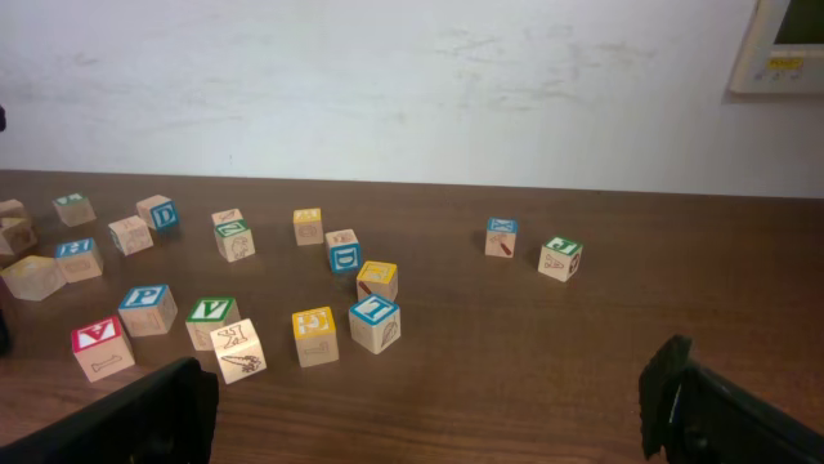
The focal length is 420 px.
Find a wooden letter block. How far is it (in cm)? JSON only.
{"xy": [313, 322], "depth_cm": 32.8}
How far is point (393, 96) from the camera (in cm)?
58.9
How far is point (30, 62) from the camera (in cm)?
62.0
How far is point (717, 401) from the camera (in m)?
0.072
